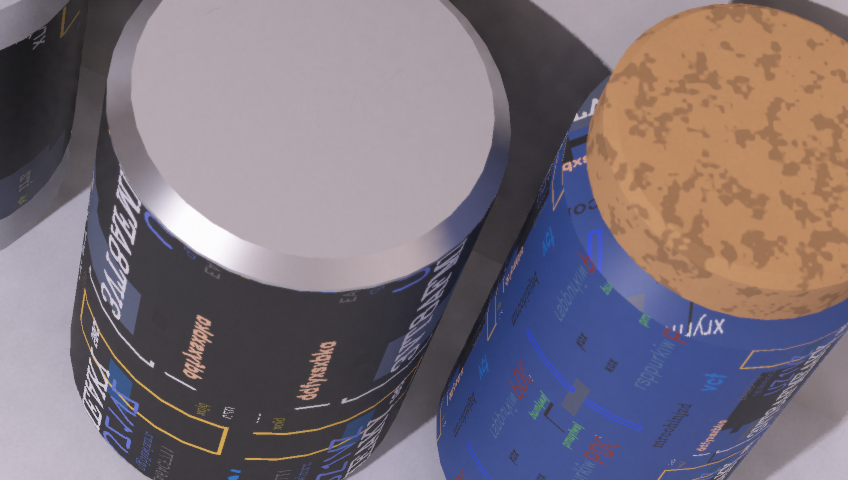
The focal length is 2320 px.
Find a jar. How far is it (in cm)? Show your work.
Position in the image: (668, 263)
Endpoints: (533, 204), (831, 348)
Apparent size = √((831 - 533)² + (348 - 204)²) = 331 px
Actual size ≈ 6.0 cm
Depth = focal length · actual size / apparent size = 2320 · 6.0 / 331 = 42.1 cm
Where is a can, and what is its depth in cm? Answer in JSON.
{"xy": [278, 227], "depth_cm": 40.2}
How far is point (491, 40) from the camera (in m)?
0.468
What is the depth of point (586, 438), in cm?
44.1
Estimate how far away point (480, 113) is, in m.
0.421
